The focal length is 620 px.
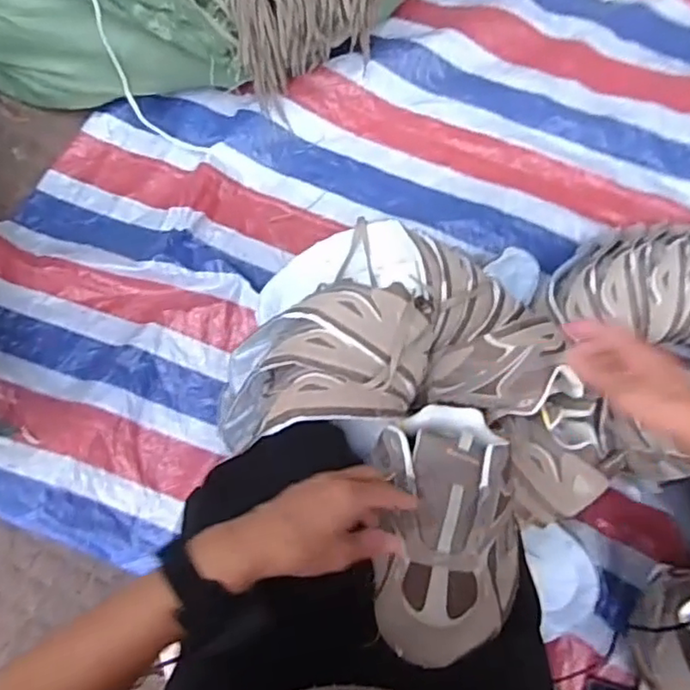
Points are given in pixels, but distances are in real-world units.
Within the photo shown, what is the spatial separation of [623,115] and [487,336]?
64.0cm

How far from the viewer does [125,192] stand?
1.04 m

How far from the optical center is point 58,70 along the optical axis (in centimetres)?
97.2

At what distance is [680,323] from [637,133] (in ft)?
1.26

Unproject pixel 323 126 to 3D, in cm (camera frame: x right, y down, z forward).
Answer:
(-3.7, -37.3, 106.4)

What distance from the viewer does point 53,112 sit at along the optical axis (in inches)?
41.96

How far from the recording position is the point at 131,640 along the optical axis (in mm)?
380

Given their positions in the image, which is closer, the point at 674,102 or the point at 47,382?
the point at 47,382

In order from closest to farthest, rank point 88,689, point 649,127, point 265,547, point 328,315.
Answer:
point 88,689 < point 265,547 < point 328,315 < point 649,127

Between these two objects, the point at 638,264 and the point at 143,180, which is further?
the point at 143,180

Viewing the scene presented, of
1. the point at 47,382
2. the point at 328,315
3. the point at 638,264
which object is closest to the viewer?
the point at 328,315

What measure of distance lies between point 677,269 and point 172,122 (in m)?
0.81

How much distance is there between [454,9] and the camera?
1090mm

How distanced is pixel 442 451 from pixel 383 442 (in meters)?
0.06

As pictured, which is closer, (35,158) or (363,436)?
(363,436)

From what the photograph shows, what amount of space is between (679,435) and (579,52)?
0.89m

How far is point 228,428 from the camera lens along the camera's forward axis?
2.244 ft

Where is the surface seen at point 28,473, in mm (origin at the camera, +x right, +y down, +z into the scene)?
(-447, 181, 875)

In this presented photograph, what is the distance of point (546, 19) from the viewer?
1.10 m

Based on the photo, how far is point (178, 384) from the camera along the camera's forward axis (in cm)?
94.0

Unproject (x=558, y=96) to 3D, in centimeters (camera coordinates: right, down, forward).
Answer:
(36.6, -42.7, 107.2)

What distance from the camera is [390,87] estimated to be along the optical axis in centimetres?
106.8

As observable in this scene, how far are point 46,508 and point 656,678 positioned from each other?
771 millimetres
